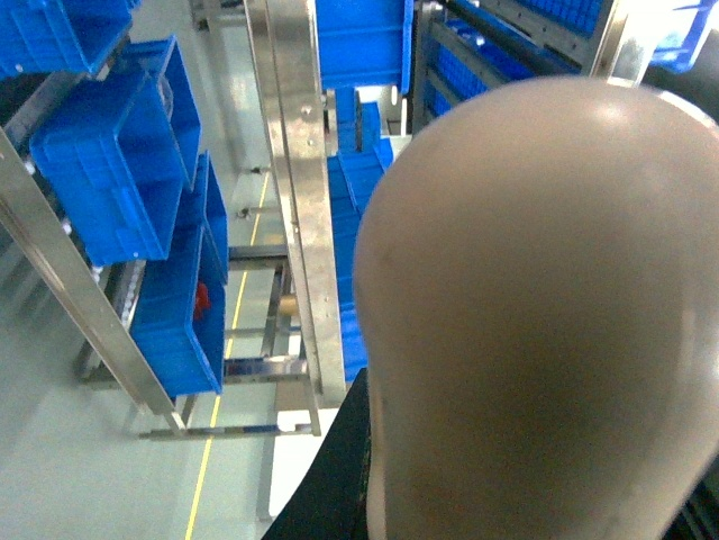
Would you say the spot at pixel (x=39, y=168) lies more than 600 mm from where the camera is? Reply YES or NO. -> YES.
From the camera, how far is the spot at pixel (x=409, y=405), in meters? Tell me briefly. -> The depth of the spot at pixel (x=409, y=405) is 0.063 m.
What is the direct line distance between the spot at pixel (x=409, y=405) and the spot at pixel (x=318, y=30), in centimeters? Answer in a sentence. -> Measured point to point, the spot at pixel (x=409, y=405) and the spot at pixel (x=318, y=30) are 73.9 cm apart.
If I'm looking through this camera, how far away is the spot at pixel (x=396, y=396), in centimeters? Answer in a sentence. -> The range from the camera to the spot at pixel (x=396, y=396) is 6.5 cm.
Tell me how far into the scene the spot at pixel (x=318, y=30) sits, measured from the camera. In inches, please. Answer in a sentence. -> From where the picture was taken, the spot at pixel (x=318, y=30) is about 26.9 in away.
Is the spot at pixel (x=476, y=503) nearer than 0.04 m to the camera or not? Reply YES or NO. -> NO.
